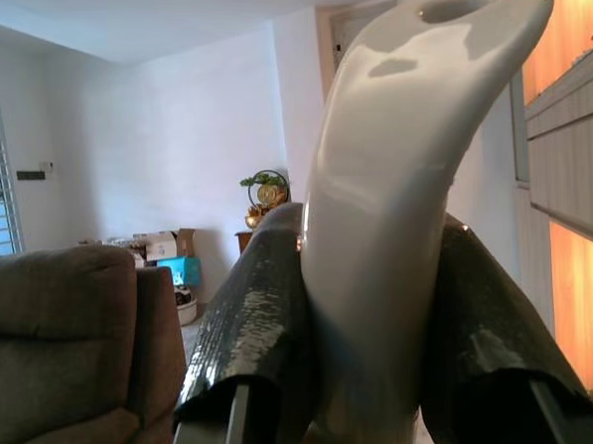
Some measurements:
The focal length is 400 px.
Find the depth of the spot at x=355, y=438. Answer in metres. About 0.067 m.
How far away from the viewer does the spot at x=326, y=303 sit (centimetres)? About 6.2 cm from the camera.
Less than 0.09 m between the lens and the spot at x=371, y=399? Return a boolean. True
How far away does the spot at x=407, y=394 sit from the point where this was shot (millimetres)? The spot at x=407, y=394 sits about 65 mm away.
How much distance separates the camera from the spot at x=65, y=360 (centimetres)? The spot at x=65, y=360 sits about 93.9 cm away.
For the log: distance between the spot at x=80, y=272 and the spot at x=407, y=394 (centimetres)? approx 105.2 cm
